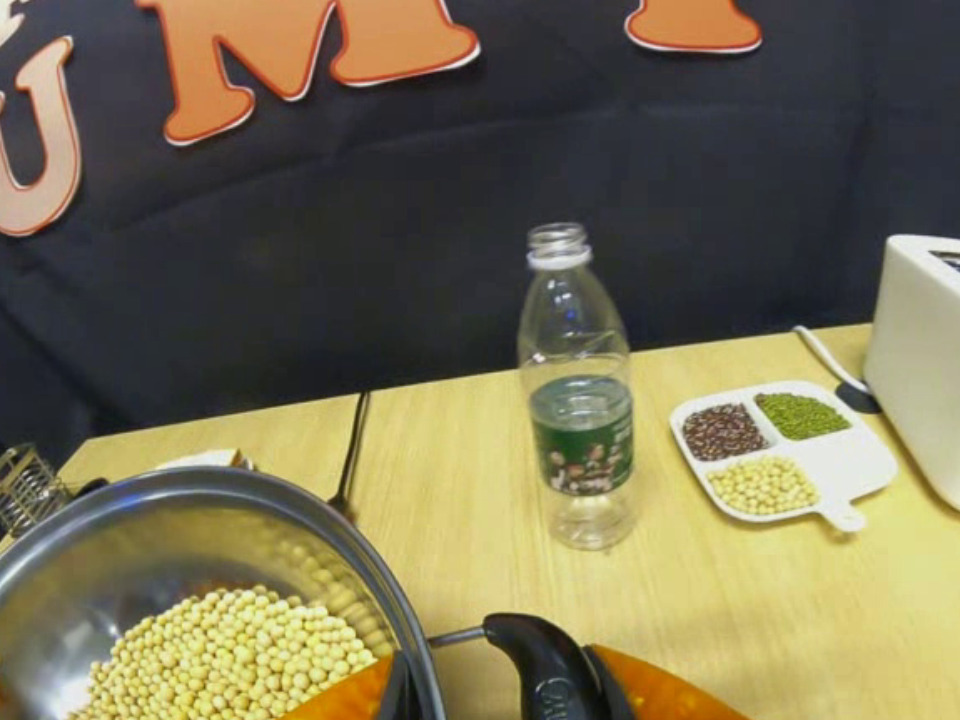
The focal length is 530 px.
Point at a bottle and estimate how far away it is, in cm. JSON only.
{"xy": [573, 343], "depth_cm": 25.6}
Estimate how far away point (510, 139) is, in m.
0.475
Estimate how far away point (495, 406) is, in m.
0.510
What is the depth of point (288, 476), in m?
0.463
